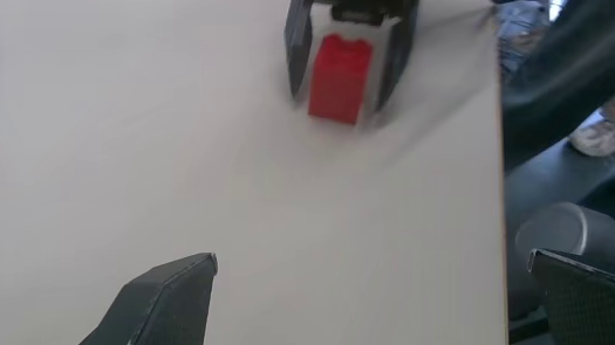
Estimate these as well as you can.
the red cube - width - 3 cm
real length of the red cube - 5 cm
